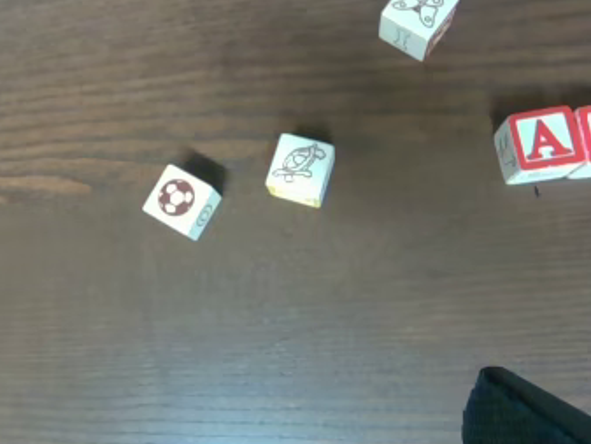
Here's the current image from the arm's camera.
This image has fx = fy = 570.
Query: Distance of point (400, 153) from the lens?
A: 33.6 cm
B: 70.0 cm
C: 16.1 cm
D: 145.9 cm
Result: A
Query: What is the direct line distance between point (90, 390) and point (344, 81)?
A: 14.1 cm
B: 8.4 cm
C: 39.9 cm
D: 23.7 cm
Result: D
Query: how far away is point (199, 86) from the camera in this shot
A: 35.3 cm
B: 75.8 cm
Result: A
Query: Tell me how far it is between point (304, 39) and point (199, 86).
A: 10.2 cm
B: 7.1 cm
Result: B
